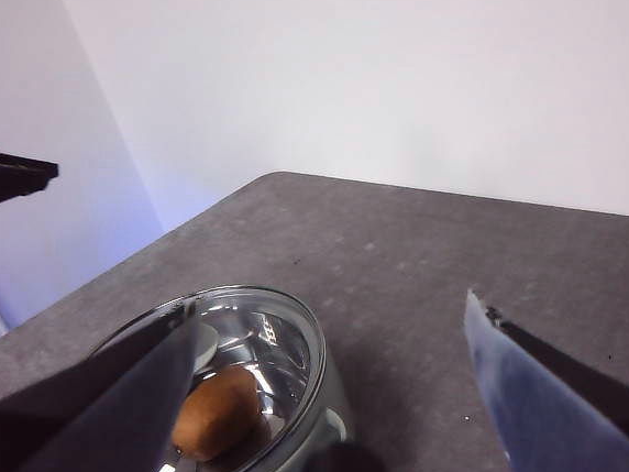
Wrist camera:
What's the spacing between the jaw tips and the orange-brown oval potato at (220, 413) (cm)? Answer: About 34.6 centimeters from the orange-brown oval potato at (220, 413).
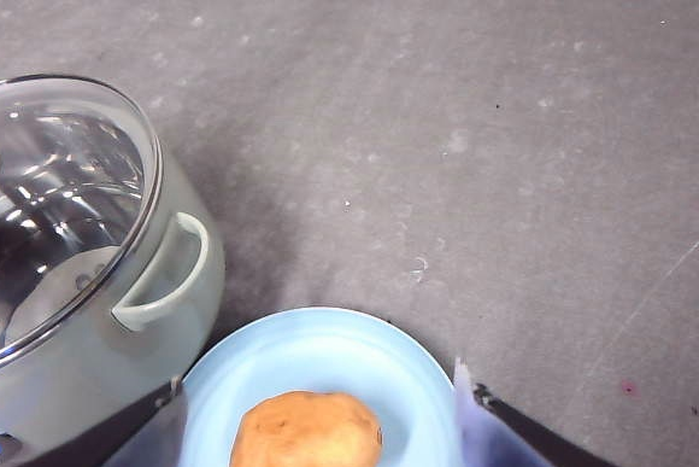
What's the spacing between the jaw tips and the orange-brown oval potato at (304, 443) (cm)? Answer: About 17.7 centimeters from the orange-brown oval potato at (304, 443).
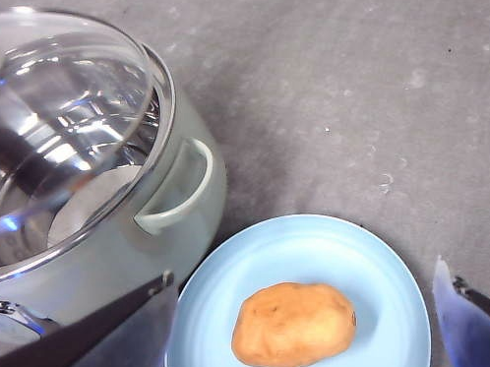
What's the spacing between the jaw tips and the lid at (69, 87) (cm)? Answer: About 37.5 centimeters from the lid at (69, 87).
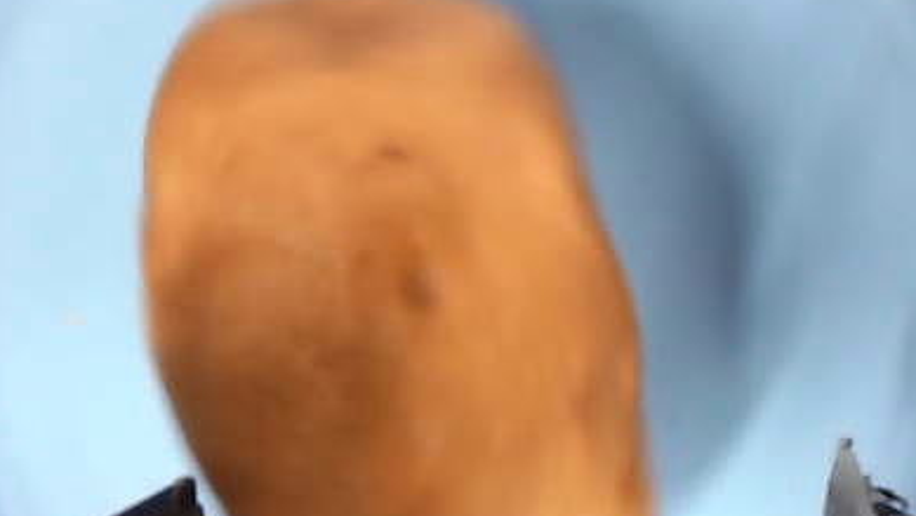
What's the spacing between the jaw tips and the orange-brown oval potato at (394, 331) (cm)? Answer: About 3.5 centimeters from the orange-brown oval potato at (394, 331).
